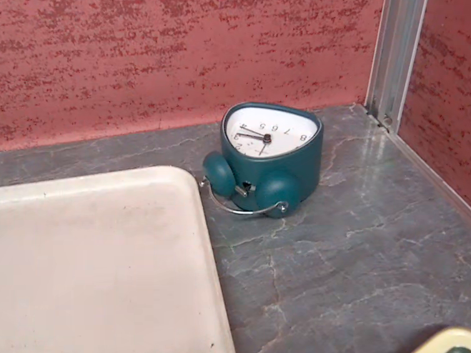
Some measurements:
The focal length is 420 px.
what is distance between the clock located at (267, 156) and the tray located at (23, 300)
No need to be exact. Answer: 0.20 m.
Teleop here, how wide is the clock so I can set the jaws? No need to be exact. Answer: 0.09 m.
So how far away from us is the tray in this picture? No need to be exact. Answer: 0.29 m.
